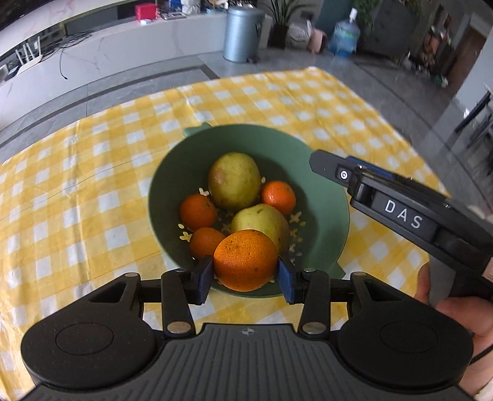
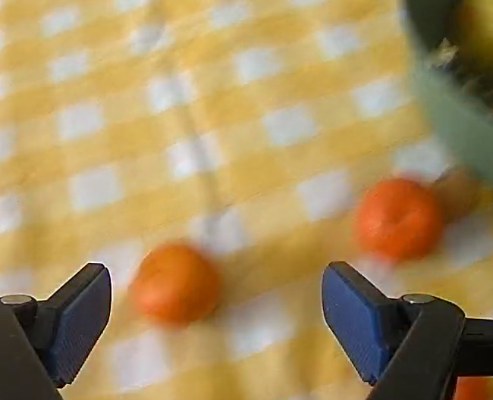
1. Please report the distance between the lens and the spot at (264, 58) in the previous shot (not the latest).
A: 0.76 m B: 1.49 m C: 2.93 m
B
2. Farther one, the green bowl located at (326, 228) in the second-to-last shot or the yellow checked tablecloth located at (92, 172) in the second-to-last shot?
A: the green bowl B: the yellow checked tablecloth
B
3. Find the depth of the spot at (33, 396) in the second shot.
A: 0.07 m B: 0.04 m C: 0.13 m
A
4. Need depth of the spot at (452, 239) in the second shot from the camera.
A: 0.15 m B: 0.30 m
B
